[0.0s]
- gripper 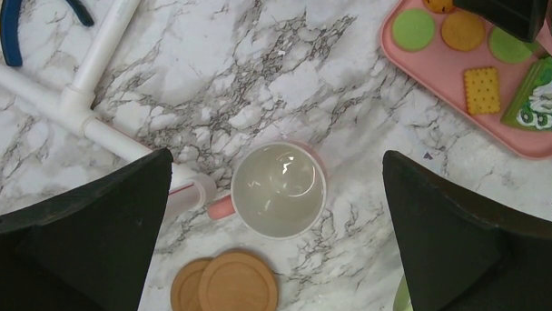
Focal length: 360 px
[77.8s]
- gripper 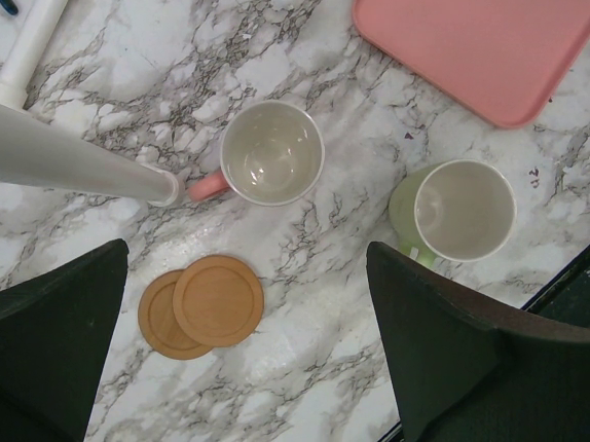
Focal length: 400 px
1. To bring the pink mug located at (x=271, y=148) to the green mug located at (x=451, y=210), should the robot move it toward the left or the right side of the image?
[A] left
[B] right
B
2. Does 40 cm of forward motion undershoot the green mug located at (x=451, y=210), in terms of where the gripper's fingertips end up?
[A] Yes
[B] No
B
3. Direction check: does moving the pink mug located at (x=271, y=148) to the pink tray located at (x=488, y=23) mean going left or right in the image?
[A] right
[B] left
A
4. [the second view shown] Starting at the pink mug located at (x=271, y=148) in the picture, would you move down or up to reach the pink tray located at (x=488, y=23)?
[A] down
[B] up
B
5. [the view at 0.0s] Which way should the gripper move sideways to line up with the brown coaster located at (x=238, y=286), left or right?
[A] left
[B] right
A
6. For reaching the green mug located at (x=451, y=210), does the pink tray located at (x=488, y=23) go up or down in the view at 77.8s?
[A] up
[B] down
B
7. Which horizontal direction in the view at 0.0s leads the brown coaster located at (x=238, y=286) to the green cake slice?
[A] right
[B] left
A
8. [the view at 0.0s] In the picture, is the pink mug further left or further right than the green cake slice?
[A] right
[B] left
B
